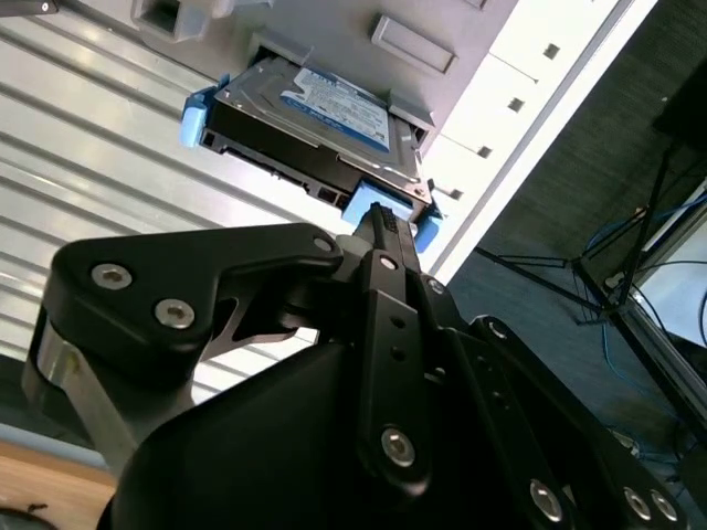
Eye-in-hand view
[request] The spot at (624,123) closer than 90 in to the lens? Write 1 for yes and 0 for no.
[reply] 1
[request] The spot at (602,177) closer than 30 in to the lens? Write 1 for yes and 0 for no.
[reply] 0
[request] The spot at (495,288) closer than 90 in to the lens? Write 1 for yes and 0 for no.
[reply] 1
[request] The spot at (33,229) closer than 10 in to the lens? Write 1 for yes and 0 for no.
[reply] 0
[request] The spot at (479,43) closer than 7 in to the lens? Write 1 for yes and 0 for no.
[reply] 0
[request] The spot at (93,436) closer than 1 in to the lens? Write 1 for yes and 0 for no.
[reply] 0
